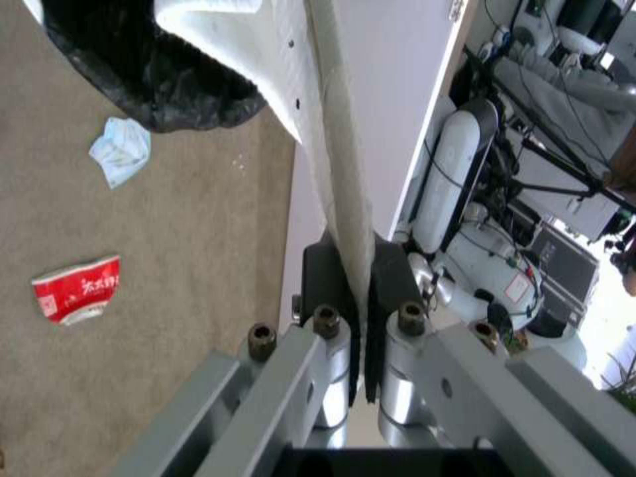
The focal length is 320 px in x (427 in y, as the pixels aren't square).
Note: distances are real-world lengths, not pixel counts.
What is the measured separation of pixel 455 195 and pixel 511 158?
119.3cm

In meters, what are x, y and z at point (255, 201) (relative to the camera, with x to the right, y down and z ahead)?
(-0.205, -0.093, 1.073)

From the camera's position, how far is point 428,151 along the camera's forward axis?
1303mm

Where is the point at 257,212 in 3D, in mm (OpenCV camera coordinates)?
(-205, -67, 1104)

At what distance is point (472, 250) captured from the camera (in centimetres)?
141.3

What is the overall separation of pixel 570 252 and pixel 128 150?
4081mm

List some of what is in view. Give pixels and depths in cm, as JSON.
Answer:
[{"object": "red packet", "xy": [78, 289], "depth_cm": 73.9}]

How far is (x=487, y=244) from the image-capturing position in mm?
1390

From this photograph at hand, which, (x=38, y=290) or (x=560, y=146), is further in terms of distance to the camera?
(x=560, y=146)

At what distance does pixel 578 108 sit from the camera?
184.3 cm

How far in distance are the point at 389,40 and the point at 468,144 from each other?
696 millimetres

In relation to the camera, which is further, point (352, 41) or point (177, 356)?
point (177, 356)

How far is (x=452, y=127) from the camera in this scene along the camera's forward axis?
1.281m

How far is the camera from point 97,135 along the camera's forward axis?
0.647 metres

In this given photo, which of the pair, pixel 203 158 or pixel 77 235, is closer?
pixel 77 235

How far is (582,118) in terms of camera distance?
1.828 metres

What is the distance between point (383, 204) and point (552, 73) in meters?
1.846

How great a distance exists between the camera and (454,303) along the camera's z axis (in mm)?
1412
